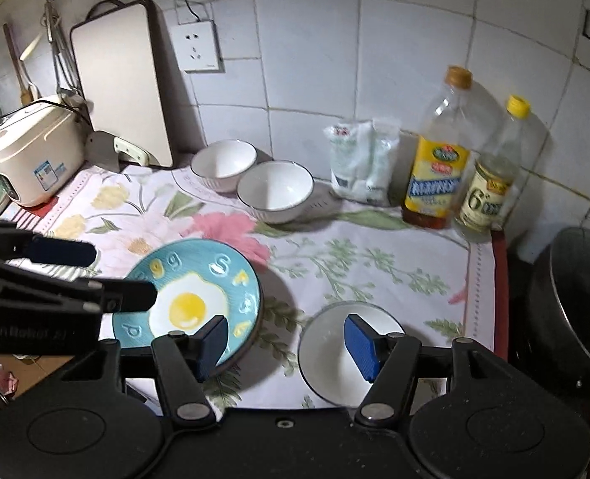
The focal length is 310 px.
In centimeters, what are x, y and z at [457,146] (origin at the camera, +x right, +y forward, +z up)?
(21.4, 35.9, 12.4)

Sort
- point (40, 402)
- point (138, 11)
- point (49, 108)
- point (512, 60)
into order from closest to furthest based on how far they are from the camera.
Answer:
point (40, 402)
point (512, 60)
point (138, 11)
point (49, 108)

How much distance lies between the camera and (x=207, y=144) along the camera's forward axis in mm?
608

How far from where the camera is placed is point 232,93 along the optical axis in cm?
49.6

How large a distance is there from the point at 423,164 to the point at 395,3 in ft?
0.739

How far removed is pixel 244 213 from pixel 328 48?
0.972ft

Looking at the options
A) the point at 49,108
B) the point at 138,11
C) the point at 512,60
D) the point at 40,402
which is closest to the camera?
the point at 40,402

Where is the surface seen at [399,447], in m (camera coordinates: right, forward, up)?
(0.020, 0.046, -0.038)

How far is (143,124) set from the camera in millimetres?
551

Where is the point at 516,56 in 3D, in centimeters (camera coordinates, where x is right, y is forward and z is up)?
(28.8, 27.3, 24.0)

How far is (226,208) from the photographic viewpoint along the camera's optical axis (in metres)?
0.523

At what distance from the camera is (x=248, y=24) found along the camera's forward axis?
384 millimetres

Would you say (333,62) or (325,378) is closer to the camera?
(325,378)

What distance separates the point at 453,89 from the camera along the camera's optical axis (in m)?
0.323

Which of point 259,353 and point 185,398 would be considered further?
point 259,353

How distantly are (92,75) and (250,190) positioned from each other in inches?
18.26

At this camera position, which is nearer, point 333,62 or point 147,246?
point 333,62

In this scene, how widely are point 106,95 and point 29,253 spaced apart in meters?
0.557

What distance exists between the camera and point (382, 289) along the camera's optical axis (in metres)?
0.410

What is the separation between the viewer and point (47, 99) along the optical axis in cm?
51.2

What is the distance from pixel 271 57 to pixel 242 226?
27.4 centimetres

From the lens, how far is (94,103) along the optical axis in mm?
560

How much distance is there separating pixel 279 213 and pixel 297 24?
28.0 centimetres
